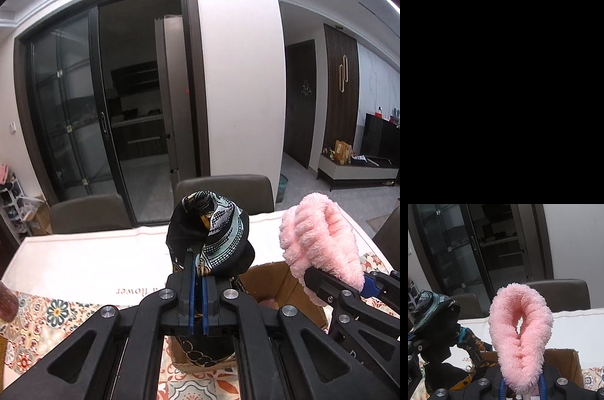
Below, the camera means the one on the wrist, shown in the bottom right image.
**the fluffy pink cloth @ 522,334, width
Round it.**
4 cm

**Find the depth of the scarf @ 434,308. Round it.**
12 cm

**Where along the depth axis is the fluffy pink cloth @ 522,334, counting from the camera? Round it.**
11 cm

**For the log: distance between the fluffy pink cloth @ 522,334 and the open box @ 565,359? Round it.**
25 cm

